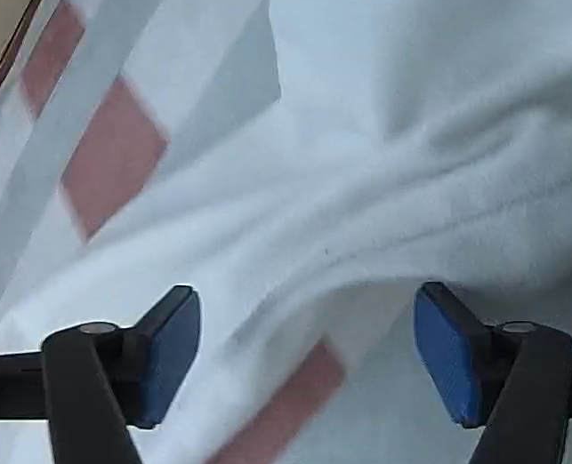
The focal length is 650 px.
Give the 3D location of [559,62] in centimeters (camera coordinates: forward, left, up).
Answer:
(12.2, -5.5, 3.3)

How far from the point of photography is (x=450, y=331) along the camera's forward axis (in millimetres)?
109

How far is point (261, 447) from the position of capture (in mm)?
228

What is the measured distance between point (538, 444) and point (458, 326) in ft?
0.135

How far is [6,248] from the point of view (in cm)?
42.6

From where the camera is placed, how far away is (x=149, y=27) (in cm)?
35.1

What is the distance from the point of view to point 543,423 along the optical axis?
0.232ft

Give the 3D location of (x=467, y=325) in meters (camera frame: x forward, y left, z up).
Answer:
(0.107, -0.030, -0.016)

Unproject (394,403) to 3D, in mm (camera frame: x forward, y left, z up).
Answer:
(195, -32, -52)

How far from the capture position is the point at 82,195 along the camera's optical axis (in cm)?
36.2

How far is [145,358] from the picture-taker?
102 millimetres

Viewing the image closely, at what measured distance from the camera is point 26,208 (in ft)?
1.362

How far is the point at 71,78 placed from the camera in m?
0.411
